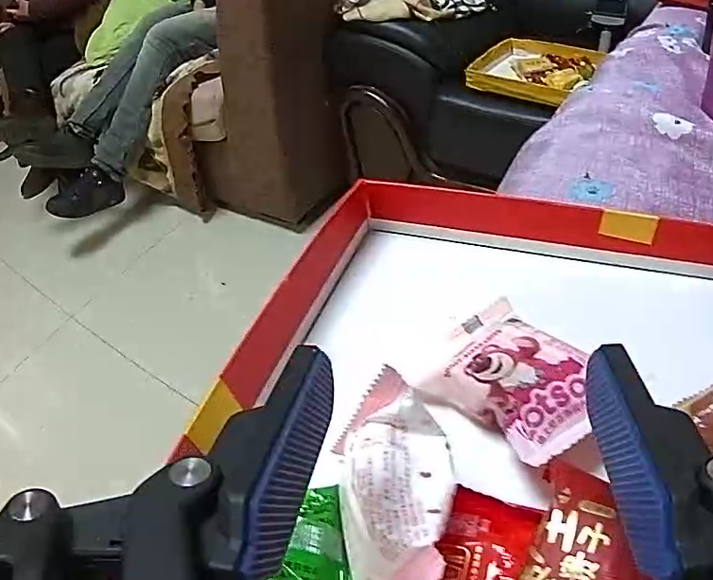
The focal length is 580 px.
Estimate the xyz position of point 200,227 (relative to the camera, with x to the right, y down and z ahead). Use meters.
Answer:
(-0.469, -0.175, 1.704)

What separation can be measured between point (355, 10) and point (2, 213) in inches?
64.06

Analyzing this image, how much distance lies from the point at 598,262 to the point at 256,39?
1.157 meters

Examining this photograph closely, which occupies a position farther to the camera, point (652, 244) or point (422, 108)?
point (422, 108)

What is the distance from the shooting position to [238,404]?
204 millimetres

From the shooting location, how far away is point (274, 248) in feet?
5.206

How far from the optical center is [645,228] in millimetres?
233

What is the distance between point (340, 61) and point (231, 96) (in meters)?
0.294

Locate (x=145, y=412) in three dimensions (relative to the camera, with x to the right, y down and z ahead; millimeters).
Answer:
(-482, 282, 1244)

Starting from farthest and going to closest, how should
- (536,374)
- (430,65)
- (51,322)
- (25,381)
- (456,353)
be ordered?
(51,322) → (25,381) → (430,65) → (456,353) → (536,374)

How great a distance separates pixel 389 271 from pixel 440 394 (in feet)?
0.253

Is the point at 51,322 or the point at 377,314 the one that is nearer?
the point at 377,314

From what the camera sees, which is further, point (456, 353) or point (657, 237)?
point (657, 237)

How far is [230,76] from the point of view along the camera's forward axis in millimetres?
1344

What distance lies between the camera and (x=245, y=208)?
5.466 ft

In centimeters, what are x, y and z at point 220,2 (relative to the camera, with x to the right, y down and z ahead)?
(-33.4, -63.9, 120.0)

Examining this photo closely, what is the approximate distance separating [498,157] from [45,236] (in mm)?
1523

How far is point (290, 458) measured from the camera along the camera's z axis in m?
0.095

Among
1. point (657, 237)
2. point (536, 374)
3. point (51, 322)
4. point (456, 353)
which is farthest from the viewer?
point (51, 322)

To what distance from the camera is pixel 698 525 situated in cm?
6.6

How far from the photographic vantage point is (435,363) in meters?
0.214

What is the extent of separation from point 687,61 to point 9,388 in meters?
1.586

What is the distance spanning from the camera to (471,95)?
1.175 meters
